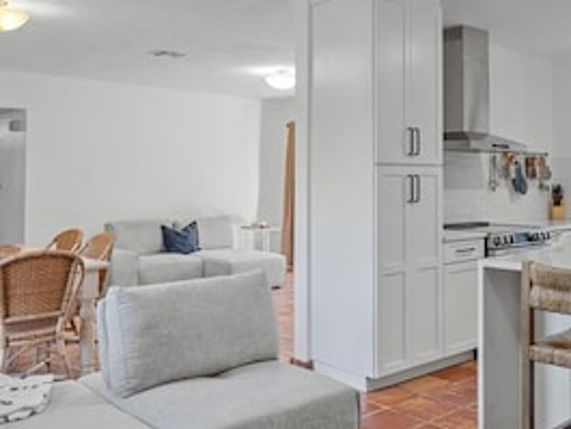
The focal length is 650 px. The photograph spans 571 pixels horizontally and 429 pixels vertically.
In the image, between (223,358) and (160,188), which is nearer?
(223,358)

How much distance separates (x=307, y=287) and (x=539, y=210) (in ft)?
9.18

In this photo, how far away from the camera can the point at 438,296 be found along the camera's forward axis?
13.2 feet

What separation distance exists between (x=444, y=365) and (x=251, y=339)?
178 centimetres

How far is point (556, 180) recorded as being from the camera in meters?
5.82

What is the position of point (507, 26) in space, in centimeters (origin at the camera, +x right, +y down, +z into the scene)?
(169, -143, 466)

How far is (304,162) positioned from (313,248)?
55 cm

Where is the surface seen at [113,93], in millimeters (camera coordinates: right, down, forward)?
(-1917, -1423, 8059)

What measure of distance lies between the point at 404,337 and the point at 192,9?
8.65ft

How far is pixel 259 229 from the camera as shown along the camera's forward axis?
8.60 m

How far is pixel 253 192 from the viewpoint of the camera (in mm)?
9178

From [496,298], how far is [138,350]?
4.69 ft

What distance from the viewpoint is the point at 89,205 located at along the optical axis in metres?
7.94

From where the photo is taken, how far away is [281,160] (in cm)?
917

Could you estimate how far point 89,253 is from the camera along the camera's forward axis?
534cm

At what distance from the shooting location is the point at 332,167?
3.98 m

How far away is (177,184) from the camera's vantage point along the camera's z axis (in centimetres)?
859

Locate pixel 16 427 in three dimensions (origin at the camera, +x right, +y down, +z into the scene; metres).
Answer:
(-0.82, 0.67, 2.32)

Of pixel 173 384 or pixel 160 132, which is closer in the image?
pixel 173 384

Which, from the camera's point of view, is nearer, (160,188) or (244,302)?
(244,302)

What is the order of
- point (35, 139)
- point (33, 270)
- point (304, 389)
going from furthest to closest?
point (35, 139) > point (33, 270) > point (304, 389)

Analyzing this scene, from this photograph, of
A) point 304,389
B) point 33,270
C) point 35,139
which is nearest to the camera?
point 304,389

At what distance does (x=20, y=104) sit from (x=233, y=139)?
2.55 m
